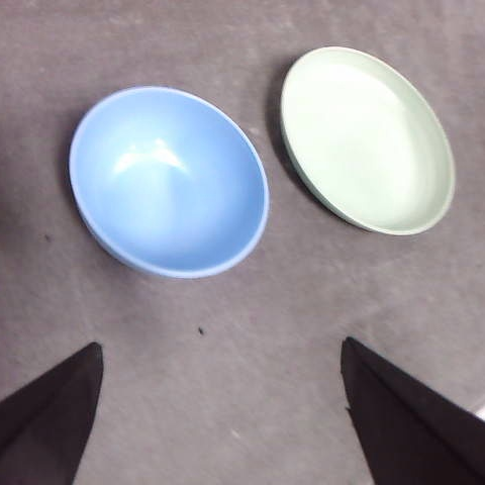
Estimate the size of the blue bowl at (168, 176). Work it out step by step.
Physical size: about 13.5 cm
Edges: (72, 182), (266, 182)
Size in the image = 266 - 72 = 194 px
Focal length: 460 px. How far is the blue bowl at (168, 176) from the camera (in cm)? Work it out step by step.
Depth = focal length * physical size / size in the image = 460 * 13.5 / 194 = 32.0 cm
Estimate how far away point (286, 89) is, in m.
0.417
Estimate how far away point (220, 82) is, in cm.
42.0
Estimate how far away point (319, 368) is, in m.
0.363
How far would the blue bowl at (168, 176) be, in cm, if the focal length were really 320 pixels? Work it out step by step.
Depth = focal length * physical size / size in the image = 320 * 13.5 / 194 = 22.3 cm
